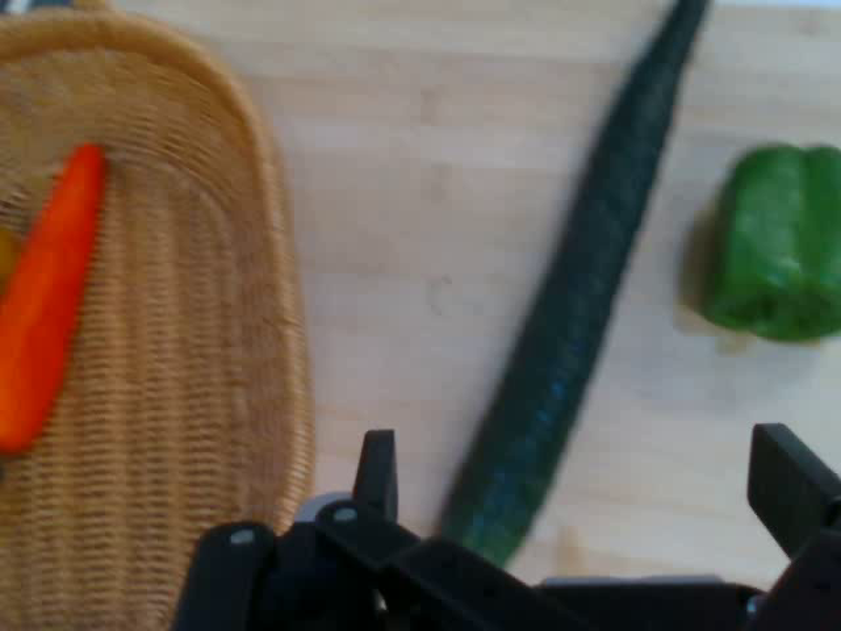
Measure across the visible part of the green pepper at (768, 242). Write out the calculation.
True span ≈ 8.5 cm
Edge pixels: (768, 146), (768, 339)
Apparent span = 339 − 146 = 193 px
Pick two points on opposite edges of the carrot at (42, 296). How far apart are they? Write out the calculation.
True span ≈ 16.7 cm
Edge pixels: (3, 456), (80, 147)
Apparent span = √((80 − 3)² + (456 − 147)²) = 318 px
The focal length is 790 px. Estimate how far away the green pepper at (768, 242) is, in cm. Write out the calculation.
Distance = focal length × true span ÷ apparent span = 790 × 8.5 ÷ 193 = 34.8 cm
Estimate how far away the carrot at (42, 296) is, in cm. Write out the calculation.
Distance = focal length × true span ÷ apparent span = 790 × 16.7 ÷ 318 = 41.5 cm
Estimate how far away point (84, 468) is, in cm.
39.8
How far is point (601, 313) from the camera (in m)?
0.38
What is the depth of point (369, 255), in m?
0.43
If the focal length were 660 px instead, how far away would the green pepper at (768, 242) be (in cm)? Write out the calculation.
Distance = focal length × true span ÷ apparent span = 660 × 8.5 ÷ 193 = 29.1 cm
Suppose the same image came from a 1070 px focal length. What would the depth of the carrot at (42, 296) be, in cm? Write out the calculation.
Distance = focal length × true span ÷ apparent span = 1070 × 16.7 ÷ 318 = 56.2 cm
